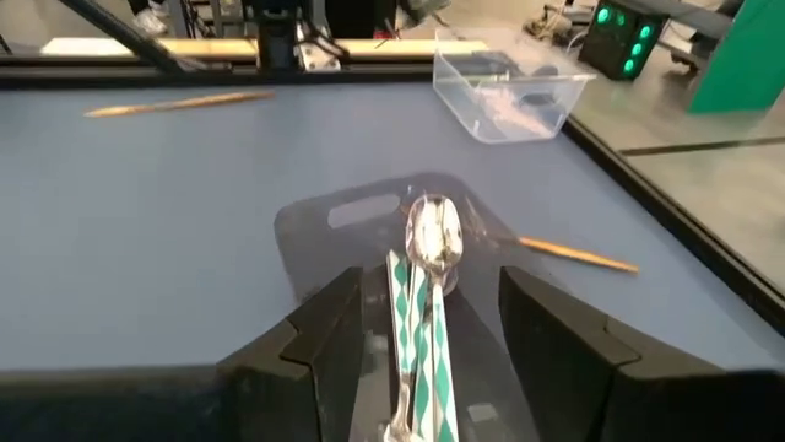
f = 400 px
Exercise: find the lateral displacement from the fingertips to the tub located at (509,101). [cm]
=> 12.8 centimetres to the right
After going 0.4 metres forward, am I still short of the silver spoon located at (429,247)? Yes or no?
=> no
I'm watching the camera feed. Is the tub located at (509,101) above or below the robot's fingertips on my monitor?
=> above
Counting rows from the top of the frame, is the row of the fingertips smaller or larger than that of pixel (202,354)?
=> smaller
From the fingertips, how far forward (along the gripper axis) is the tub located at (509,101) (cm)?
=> 39.3 centimetres
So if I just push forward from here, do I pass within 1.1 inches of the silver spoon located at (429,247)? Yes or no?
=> no
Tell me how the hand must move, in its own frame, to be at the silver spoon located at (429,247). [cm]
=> 1.6 centimetres to the right / 6.0 centimetres down / 15.7 centimetres forward
